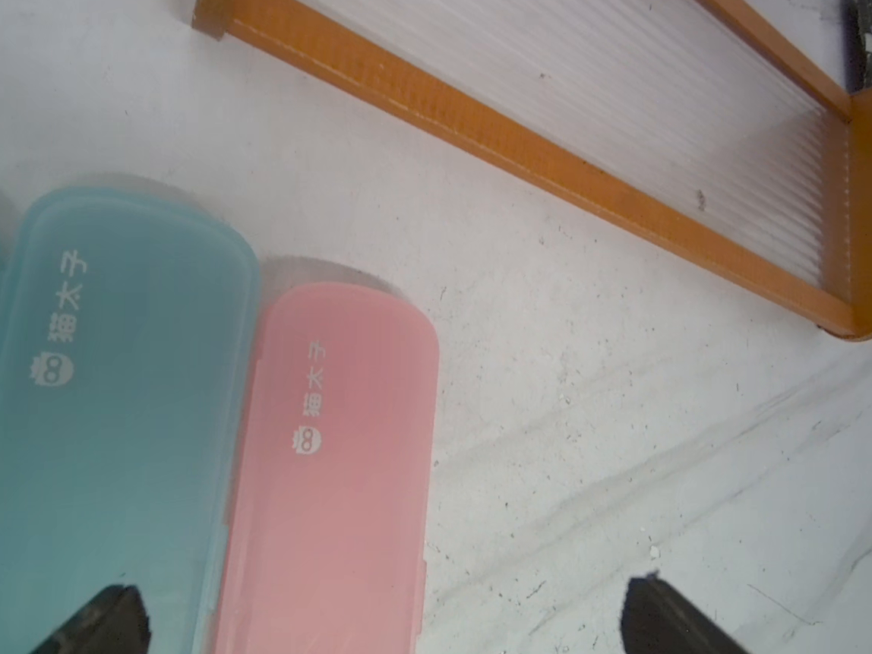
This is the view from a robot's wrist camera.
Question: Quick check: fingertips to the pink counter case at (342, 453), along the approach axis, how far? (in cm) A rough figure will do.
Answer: 8 centimeters

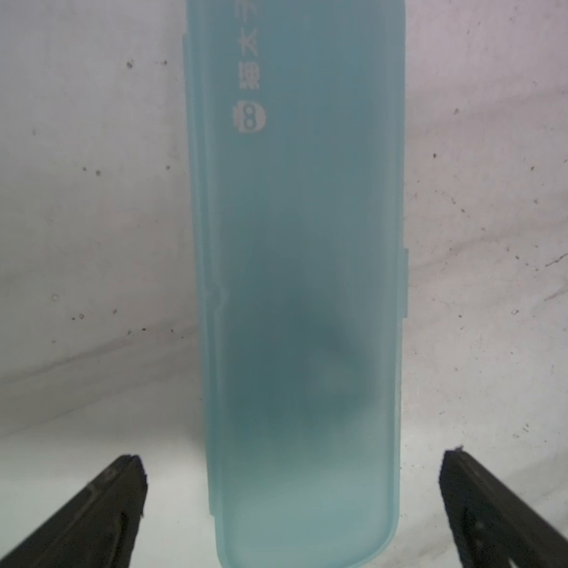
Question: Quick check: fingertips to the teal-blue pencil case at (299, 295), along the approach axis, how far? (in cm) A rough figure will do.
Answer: 5 centimeters

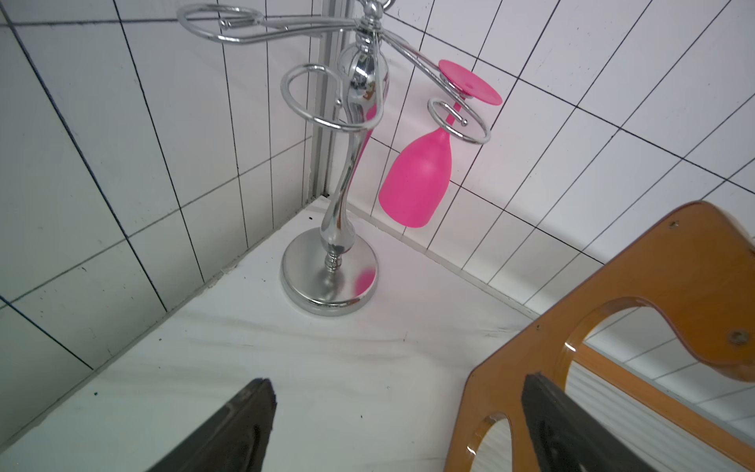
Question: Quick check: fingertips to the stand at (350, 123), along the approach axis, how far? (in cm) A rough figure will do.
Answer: 21 centimeters

